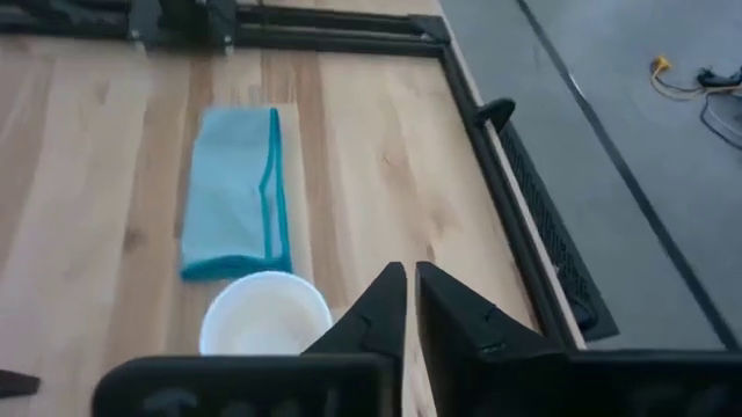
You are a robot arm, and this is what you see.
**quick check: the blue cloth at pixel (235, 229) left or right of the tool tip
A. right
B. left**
B.

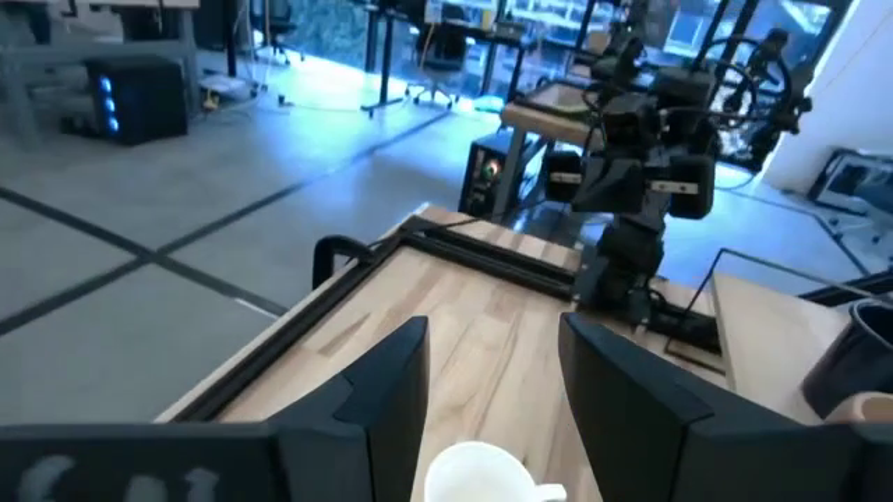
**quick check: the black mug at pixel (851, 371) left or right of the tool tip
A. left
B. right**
B.

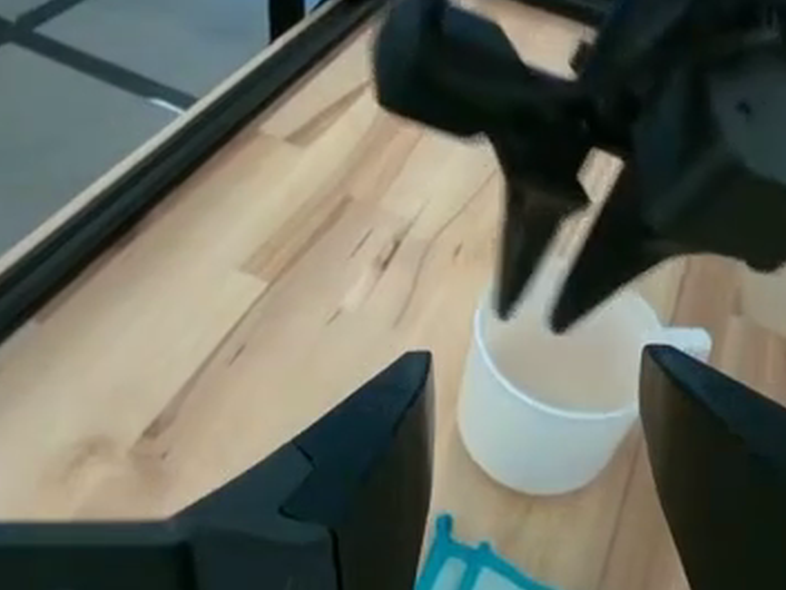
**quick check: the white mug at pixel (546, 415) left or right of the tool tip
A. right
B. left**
A.

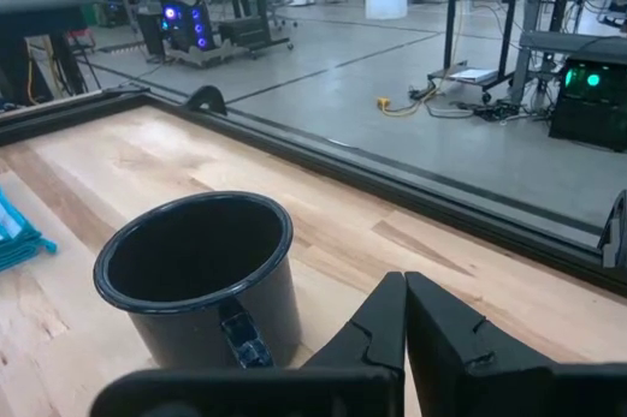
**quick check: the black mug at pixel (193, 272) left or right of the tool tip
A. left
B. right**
A.

